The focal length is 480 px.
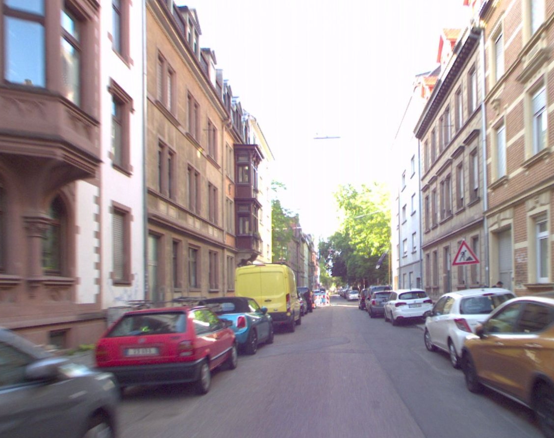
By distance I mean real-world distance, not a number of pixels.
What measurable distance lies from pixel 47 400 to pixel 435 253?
25.9 meters

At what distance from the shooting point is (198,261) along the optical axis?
22756 mm

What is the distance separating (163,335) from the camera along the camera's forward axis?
693 centimetres

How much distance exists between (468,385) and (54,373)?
19.0 ft

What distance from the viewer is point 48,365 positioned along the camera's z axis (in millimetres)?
3380

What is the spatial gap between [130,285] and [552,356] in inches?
509

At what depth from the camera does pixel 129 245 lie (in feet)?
50.0

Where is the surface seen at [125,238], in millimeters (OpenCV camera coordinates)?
(-4507, 674, 15219)

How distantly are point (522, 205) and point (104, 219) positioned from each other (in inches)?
481

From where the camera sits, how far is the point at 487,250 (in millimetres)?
17087

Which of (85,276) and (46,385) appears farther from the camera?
(85,276)

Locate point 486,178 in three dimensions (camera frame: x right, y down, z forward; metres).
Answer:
(7.93, -1.48, 17.49)

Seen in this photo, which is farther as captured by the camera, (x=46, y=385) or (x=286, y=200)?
(x=286, y=200)

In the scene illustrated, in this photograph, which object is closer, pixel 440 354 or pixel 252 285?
pixel 440 354

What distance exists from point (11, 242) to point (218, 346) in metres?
4.77

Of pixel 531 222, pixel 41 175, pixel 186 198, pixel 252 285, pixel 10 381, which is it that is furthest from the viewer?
pixel 186 198

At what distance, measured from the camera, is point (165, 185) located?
1881cm

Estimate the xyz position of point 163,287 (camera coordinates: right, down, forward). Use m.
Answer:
(-4.03, 2.55, 17.86)

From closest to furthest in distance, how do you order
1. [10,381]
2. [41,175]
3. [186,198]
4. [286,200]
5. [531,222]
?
1. [10,381]
2. [41,175]
3. [531,222]
4. [186,198]
5. [286,200]

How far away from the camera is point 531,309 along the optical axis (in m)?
4.94

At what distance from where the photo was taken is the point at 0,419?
282 centimetres

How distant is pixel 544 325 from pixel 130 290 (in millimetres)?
12716

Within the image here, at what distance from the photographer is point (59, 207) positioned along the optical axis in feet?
38.4
